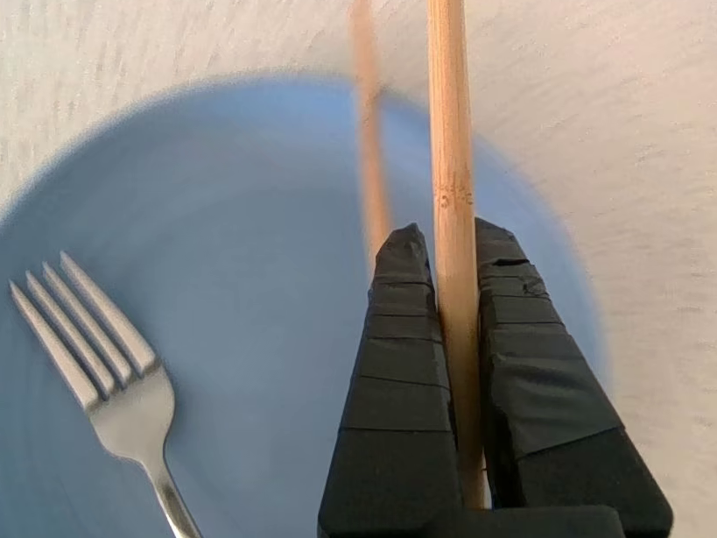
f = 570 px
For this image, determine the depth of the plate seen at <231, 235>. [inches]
Roughly 8.5 in
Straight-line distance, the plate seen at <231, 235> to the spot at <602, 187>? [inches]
Roughly 5.8 in
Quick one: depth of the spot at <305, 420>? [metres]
Roughly 0.205 m
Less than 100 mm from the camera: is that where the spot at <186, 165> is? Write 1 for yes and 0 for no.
0
